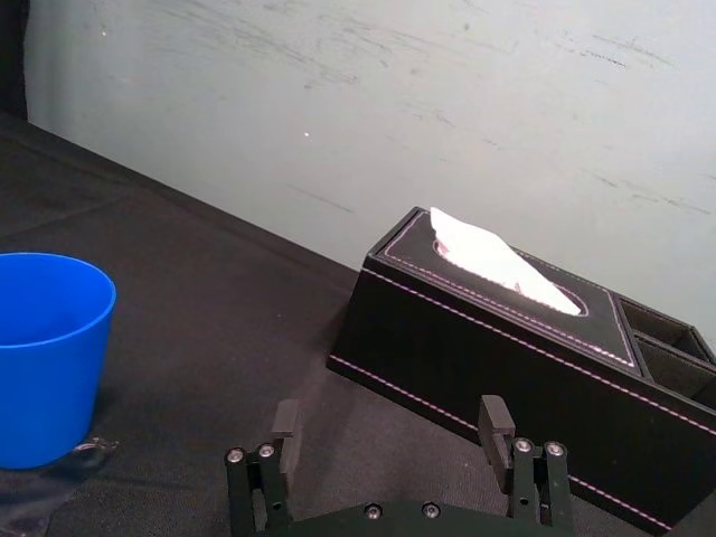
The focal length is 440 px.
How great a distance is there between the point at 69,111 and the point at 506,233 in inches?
32.20

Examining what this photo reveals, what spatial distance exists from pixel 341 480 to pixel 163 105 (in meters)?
0.727

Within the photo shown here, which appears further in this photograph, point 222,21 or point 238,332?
point 222,21

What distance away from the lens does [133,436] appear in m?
0.225

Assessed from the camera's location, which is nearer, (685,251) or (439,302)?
(439,302)

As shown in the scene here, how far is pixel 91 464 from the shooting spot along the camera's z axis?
0.206m

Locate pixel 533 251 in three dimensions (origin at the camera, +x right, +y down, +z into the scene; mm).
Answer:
(243, -35, 627)

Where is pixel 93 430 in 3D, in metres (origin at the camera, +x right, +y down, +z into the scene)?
(-0.136, 0.078, 0.221)

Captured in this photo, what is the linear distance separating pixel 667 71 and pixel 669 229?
0.190m

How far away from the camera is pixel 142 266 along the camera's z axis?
34.6 cm

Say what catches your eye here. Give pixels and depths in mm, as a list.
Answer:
- blue cup (45,358): 162 mm
- black leather tissue box (503,348): 260 mm

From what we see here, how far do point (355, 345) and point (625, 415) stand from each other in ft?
0.546

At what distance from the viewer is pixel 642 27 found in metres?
0.491

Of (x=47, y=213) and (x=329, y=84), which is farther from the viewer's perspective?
(x=329, y=84)

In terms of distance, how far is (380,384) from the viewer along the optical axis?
0.303m

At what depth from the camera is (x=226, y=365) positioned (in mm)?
287

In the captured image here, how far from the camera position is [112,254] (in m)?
0.348

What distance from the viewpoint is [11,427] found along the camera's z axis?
17.7 centimetres
